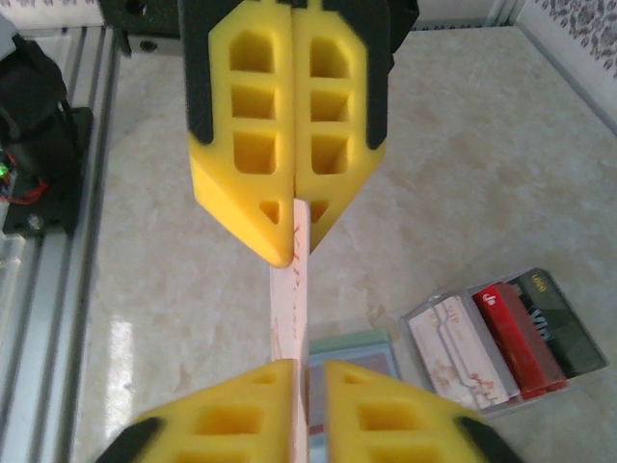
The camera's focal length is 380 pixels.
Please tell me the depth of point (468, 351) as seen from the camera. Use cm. 32cm.
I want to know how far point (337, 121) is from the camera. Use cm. 11cm.
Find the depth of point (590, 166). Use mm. 510mm.
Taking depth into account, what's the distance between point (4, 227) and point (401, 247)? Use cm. 42cm.
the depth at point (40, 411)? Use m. 0.31m.
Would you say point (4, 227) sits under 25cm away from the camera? No.
